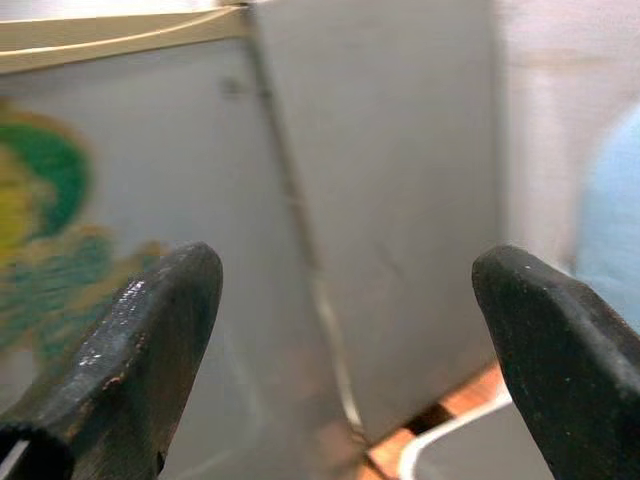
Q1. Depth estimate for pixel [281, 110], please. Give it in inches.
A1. 19 inches.

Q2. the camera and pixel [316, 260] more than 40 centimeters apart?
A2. Yes.

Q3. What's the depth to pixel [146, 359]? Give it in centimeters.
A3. 6 centimeters.

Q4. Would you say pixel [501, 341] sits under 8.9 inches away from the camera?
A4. Yes.

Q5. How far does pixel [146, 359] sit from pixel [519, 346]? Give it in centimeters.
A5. 7 centimeters.

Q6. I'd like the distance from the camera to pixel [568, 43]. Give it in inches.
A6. 23 inches.

